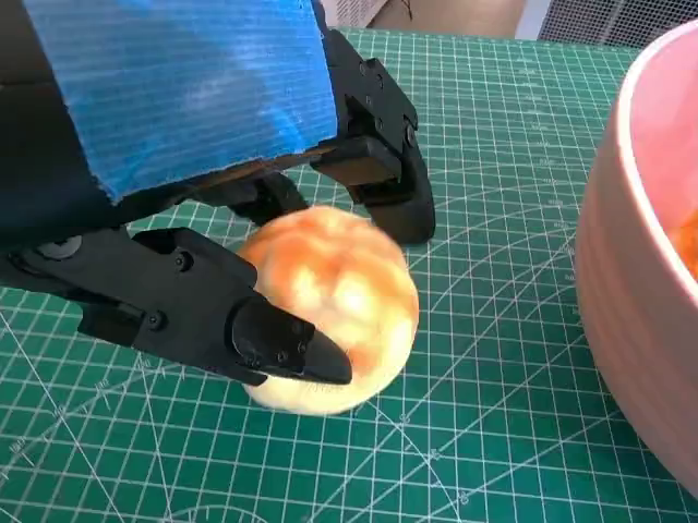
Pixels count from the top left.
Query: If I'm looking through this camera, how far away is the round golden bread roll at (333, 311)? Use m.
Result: 0.131 meters
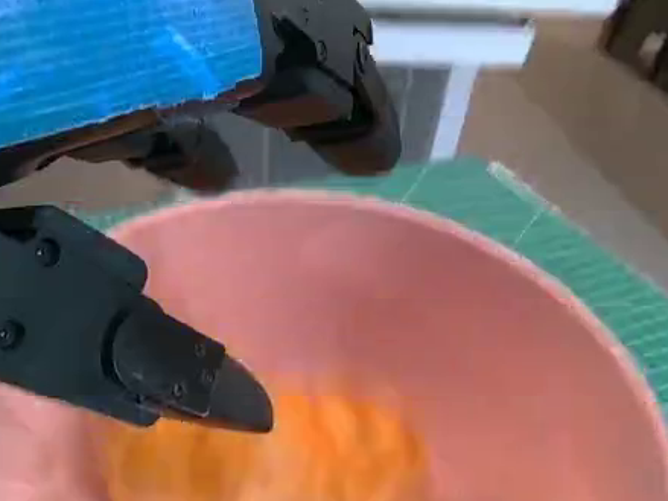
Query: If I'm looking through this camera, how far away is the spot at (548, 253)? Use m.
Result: 0.408 meters
